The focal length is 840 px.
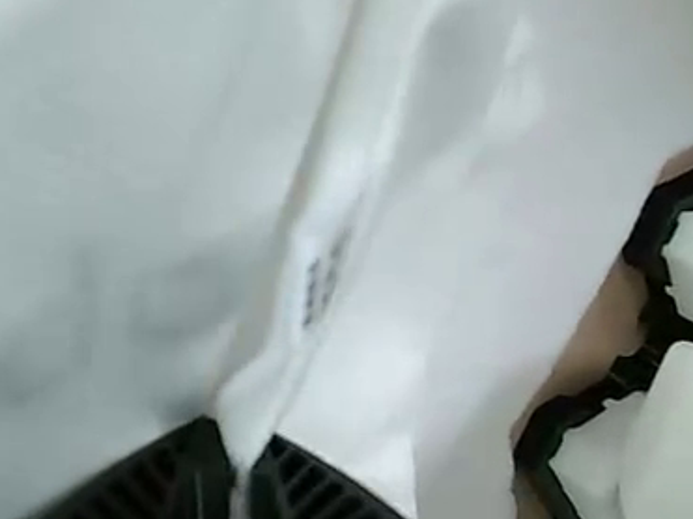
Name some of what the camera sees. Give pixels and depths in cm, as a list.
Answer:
- white shirt [297,249]: 12.7 cm

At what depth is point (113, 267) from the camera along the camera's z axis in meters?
0.110

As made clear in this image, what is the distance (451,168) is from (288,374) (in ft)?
0.145

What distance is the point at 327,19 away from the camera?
0.381ft

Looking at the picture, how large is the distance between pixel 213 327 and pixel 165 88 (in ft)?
0.123

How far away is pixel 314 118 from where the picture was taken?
122 millimetres

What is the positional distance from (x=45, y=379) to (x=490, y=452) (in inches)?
4.44

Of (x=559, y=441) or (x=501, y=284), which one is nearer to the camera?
(x=501, y=284)

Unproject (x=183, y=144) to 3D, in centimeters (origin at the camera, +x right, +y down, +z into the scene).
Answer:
(-2.1, -1.5, 11.0)

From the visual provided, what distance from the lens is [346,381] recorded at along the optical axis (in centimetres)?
14.5

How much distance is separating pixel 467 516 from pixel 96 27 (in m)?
0.145

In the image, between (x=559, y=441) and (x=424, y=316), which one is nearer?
(x=424, y=316)

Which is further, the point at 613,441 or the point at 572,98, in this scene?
the point at 613,441

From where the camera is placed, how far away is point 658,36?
164 millimetres

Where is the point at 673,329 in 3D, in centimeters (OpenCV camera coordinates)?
(8.1, 1.8, 21.8)

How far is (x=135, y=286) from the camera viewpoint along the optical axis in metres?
0.113

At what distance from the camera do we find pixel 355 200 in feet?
0.424

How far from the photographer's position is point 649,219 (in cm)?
19.4
